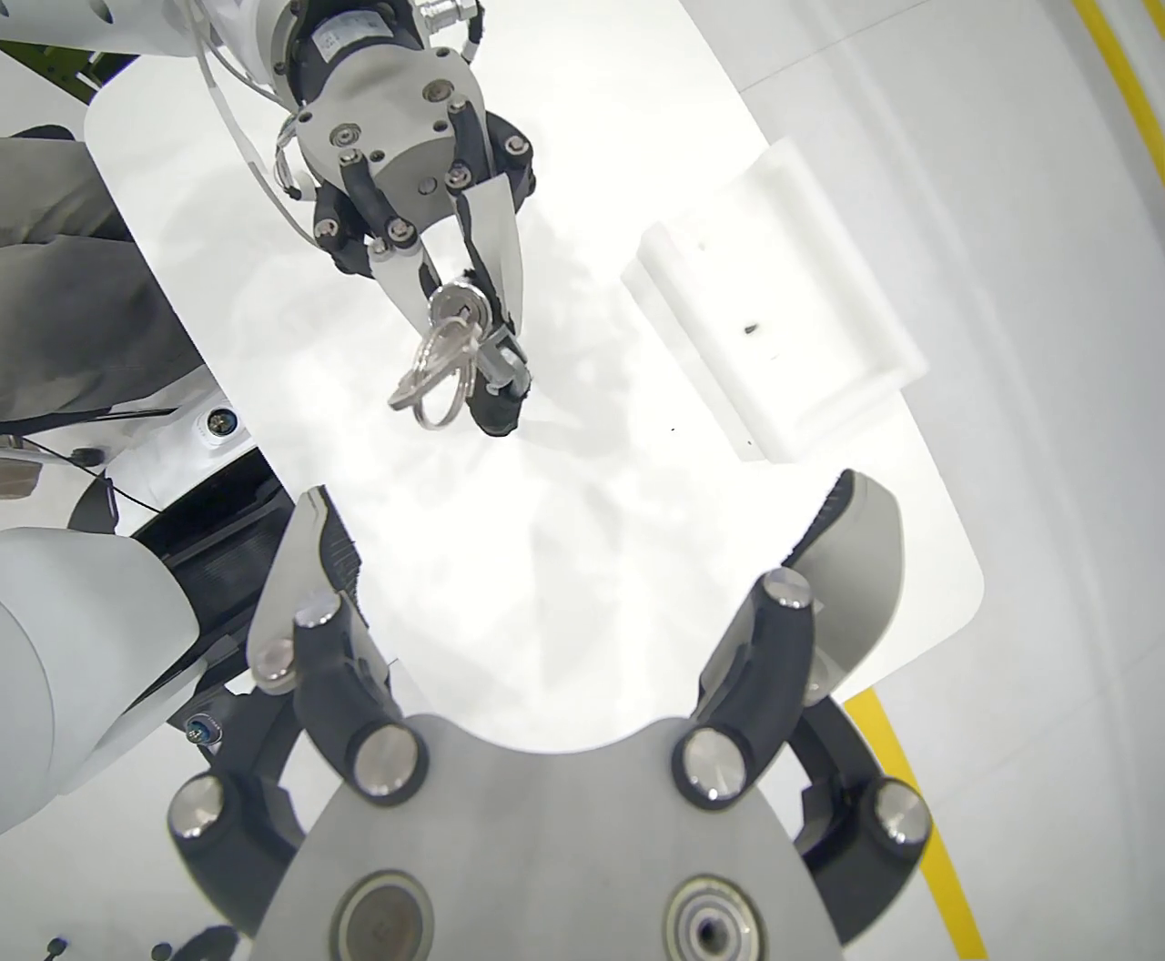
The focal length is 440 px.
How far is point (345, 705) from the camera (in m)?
0.069
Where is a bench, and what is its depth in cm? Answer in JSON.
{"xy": [637, 137], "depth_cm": 41.4}
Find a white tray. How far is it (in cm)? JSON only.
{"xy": [802, 302], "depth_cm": 41.8}
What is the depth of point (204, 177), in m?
0.413
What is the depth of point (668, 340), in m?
0.437
